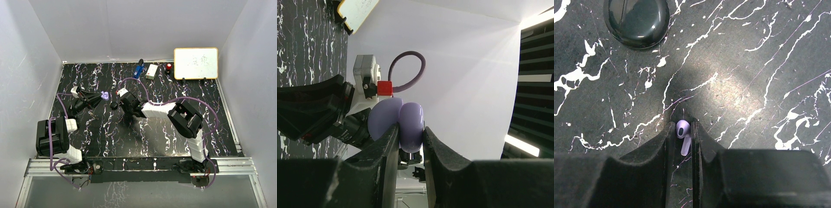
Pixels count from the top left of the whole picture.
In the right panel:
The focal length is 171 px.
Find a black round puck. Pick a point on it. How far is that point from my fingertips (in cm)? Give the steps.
Where the fingertips would meet: pixel (683, 125), depth ~ 14.9 cm
Black round puck: pixel (636, 21), depth ~ 12.2 cm
Forward = object depth - fingertip depth = 12.2 - 14.9 = -2.7 cm
Right of the fingertips ~ -3.3 cm
Down from the fingertips ~ -7.7 cm
Total distance = sqrt(forward**2 + right**2 + down**2) = sqrt((-2.7)**2 + (-3.3)**2 + (-7.7)**2) = 8.8 cm
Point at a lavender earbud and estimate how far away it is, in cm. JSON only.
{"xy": [682, 132], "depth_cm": 14.8}
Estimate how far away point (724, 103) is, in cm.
15.1
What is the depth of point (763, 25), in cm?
14.1
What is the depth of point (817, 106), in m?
0.15
